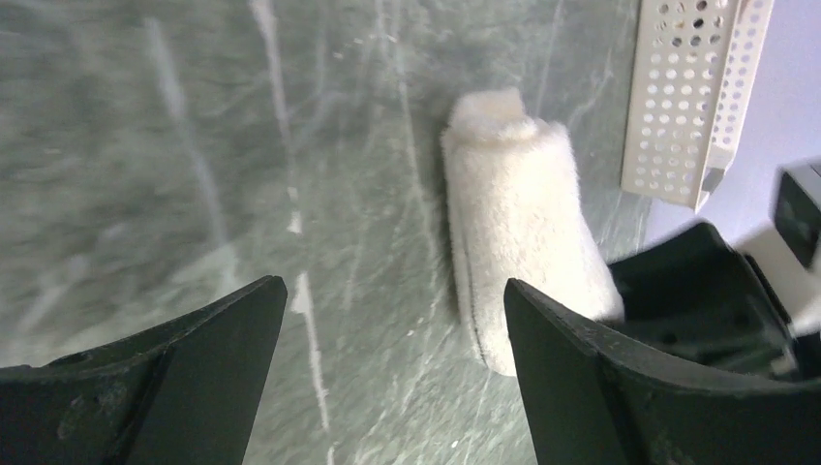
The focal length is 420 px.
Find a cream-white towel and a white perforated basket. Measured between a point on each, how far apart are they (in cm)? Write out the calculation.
Cream-white towel: pixel (520, 232), depth ≈ 21.8 cm
White perforated basket: pixel (699, 34), depth ≈ 38.4 cm
Offset in the image plane ≈ 28.1 cm
Depth offset = 38.4 - 21.8 = 16.6 cm
Straight-line distance = sqrt(offset in the image plane^2 + depth offset^2) = sqrt(28.1^2 + 16.6^2) = 32.6 cm
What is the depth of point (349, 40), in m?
0.183
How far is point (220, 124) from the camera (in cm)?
15.3
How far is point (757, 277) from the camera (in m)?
0.223
